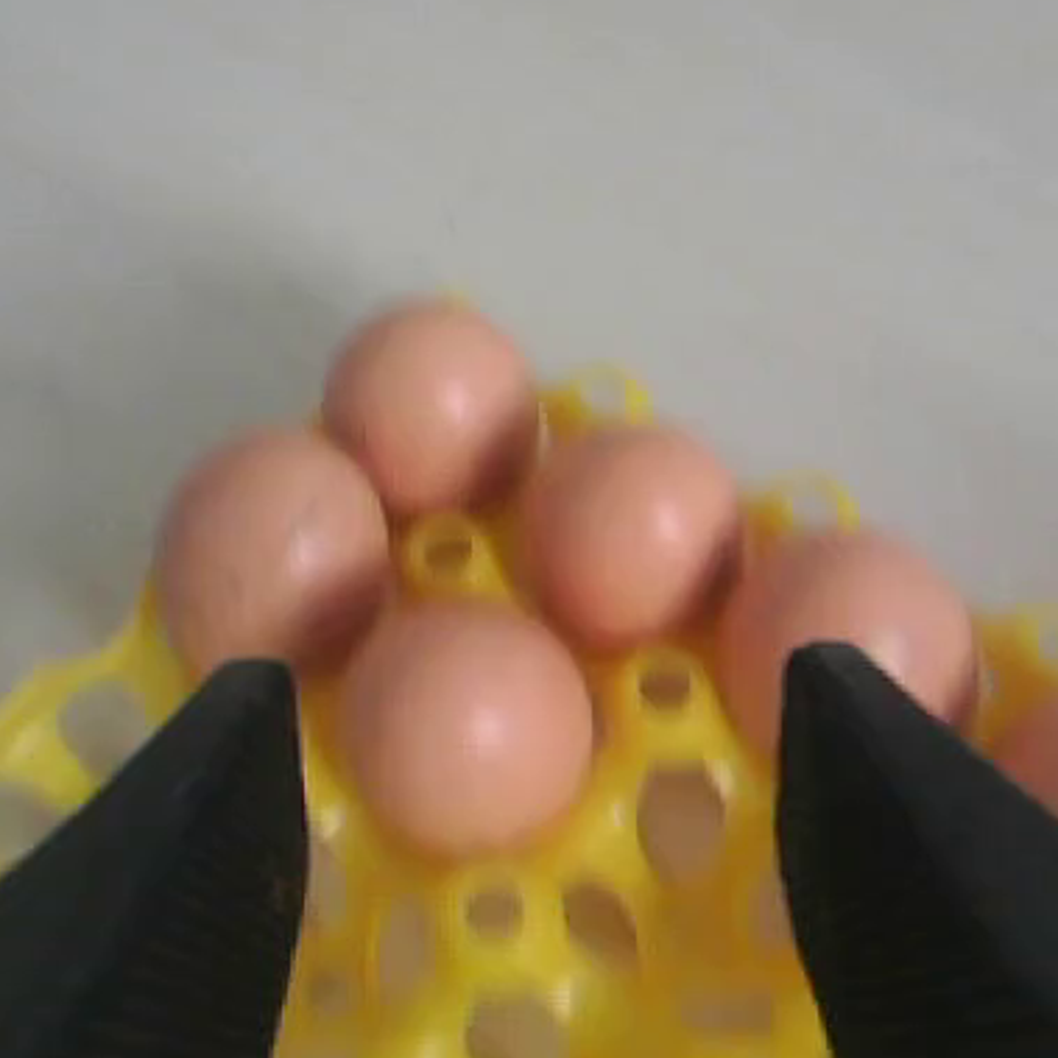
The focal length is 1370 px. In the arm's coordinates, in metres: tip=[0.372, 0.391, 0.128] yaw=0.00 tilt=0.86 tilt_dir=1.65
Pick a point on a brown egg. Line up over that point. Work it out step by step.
Brown egg: at (274, 542)
Where the gripper would land: (573, 906)
Gap right in the image ≈ -0.048 m
Gap up in the image ≈ 0.055 m
Image right, in the arm's axes = (cos(yaw), sin(yaw)) = (cos(0.00), sin(0.00)) = (1.000, 0.000)
Image up, in the arm's axes = (-sin(yaw), cos(yaw)) = (0.000, 1.000)
Move = gap right × image right + gap up × image up = -0.048 × (1.000, 0.000) + 0.055 × (0.000, 1.000) = (-0.048, 0.055) m
New position = tip + move = (0.372, 0.391) + (-0.048, 0.055) = (0.324, 0.446) m
Distance to move = √((-0.048)² + 0.055²) = 0.073 m
Already lined up (within 0.02 m)? 0.073 ≥ 0.02, so no
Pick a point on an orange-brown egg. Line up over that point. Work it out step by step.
Orange-brown egg: at (863, 590)
Where the gripper would land: (573, 906)
Gap right in the image ≈ 0.047 m
Gap up in the image ≈ 0.046 m
Image right, in the arm's axes = (cos(yaw), sin(yaw)) = (cos(0.00), sin(0.00)) = (1.000, 0.000)
Image up, in the arm's axes = (-sin(yaw), cos(yaw)) = (0.000, 1.000)
Move = gap right × image right + gap up × image up = 0.047 × (1.000, 0.000) + 0.046 × (0.000, 1.000) = (0.047, 0.046) m
New position = tip + move = (0.372, 0.391) + (0.047, 0.046) = (0.419, 0.437) m
Distance to move = √(0.047² + 0.046²) = 0.066 m
Already lined up (within 0.02 m)? 0.066 ≥ 0.02, so no
